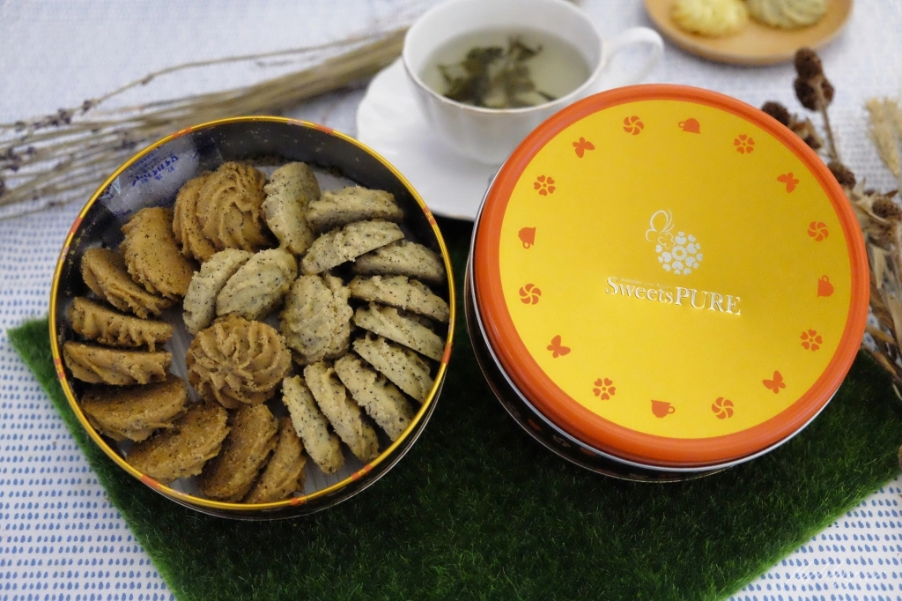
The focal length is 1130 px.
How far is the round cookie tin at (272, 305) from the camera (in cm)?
52.9
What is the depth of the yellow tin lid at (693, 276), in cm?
44.6
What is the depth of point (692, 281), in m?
0.438
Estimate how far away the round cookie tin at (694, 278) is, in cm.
44.6
